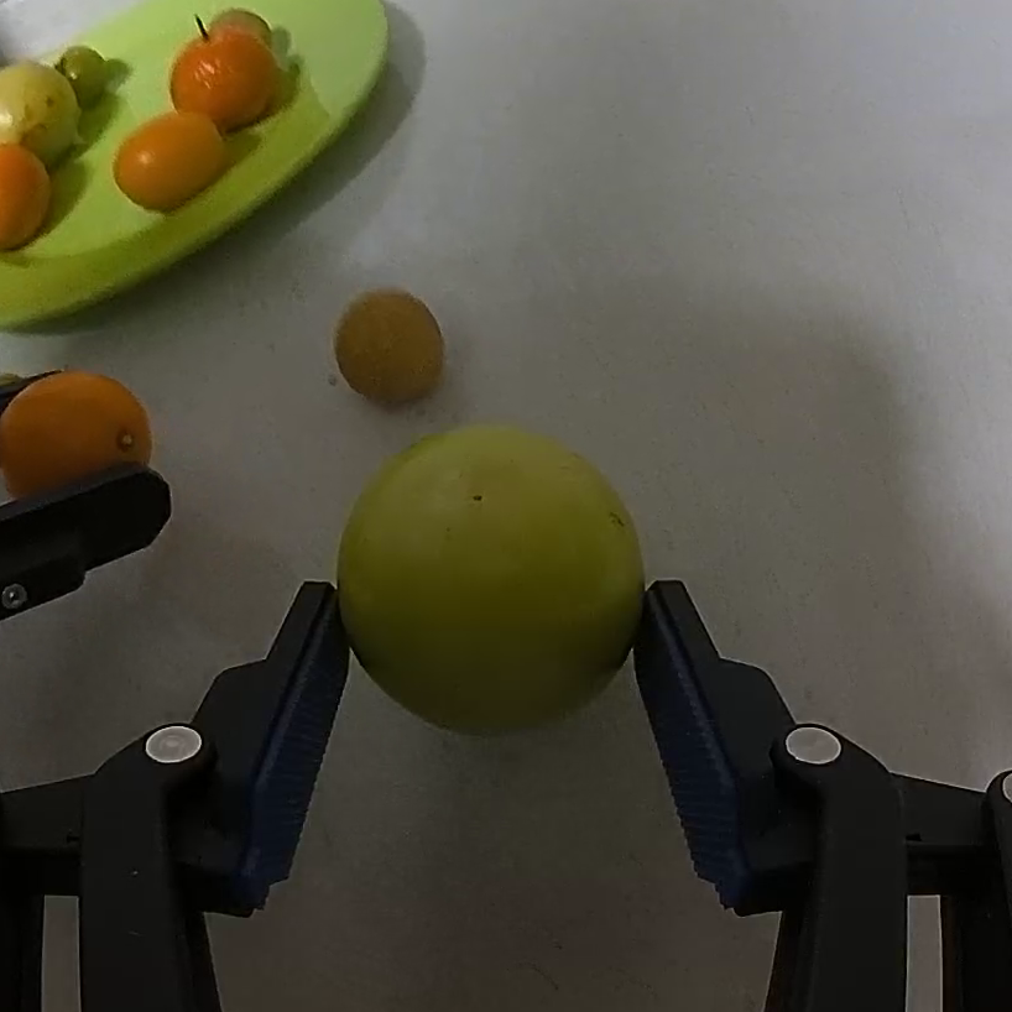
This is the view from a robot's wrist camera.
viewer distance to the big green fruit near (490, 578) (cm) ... 10
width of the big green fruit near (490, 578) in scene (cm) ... 4
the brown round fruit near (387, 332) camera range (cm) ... 17
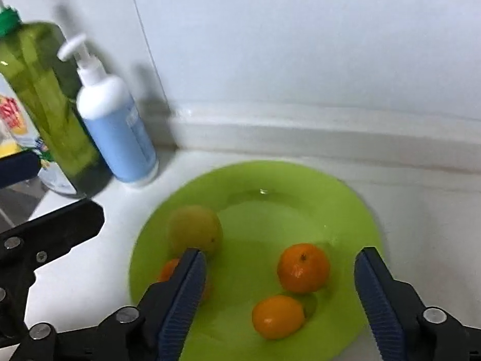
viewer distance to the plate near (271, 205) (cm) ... 31
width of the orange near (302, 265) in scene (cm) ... 4
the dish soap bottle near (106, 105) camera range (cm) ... 27
